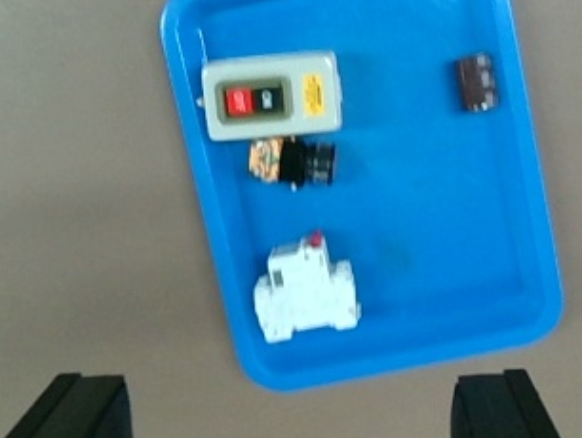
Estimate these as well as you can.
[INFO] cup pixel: not in this picture
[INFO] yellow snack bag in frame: 0
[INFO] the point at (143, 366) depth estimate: 0.658 m
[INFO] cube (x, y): not visible
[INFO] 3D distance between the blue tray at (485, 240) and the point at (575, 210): 0.077 m
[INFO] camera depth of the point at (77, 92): 0.605 m
